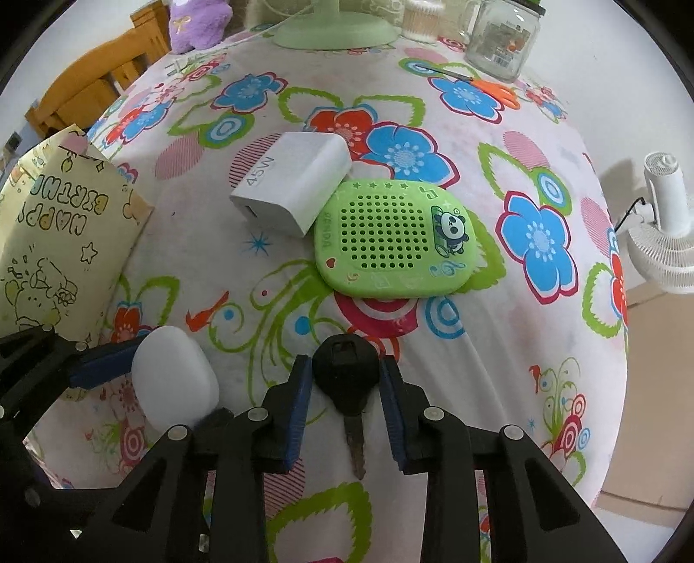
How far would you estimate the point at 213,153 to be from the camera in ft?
0.545

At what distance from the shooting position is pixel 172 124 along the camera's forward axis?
0.183m

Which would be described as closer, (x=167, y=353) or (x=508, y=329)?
(x=167, y=353)

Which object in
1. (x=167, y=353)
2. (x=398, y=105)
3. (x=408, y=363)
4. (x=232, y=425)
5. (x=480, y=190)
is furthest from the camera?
(x=398, y=105)

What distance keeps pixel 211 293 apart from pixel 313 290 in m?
0.059

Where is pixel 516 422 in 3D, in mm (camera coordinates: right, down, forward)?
(98, 72, 117)

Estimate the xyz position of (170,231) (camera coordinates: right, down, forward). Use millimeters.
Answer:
(-117, -44, 148)

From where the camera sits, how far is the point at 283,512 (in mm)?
105

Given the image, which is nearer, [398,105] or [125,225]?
[125,225]

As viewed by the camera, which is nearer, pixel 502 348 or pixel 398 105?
pixel 502 348

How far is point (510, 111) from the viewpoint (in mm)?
193

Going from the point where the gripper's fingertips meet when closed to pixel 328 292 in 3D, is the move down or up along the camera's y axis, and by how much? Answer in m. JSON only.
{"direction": "up", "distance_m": 0.039}

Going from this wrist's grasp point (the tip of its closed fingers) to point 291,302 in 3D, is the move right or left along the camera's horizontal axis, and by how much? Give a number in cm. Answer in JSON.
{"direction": "left", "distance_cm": 2.8}

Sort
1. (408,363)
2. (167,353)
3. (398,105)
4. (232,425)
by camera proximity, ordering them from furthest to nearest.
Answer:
(398,105) > (408,363) > (167,353) > (232,425)

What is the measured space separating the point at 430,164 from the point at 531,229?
0.281 ft

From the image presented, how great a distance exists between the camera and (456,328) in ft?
0.433

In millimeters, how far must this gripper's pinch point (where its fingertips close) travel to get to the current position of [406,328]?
37

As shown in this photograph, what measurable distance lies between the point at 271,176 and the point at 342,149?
41 mm

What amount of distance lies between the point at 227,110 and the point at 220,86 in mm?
65

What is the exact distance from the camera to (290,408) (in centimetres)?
8.1

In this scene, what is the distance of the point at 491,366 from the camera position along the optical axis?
0.415 feet

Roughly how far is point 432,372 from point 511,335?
0.054 metres

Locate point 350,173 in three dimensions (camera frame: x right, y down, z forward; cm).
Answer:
(0.4, -8.0, 15.9)

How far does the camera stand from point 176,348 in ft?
0.343

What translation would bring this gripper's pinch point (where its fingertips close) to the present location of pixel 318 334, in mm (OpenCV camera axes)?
(-14, -17, 2)

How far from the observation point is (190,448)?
0.196 ft
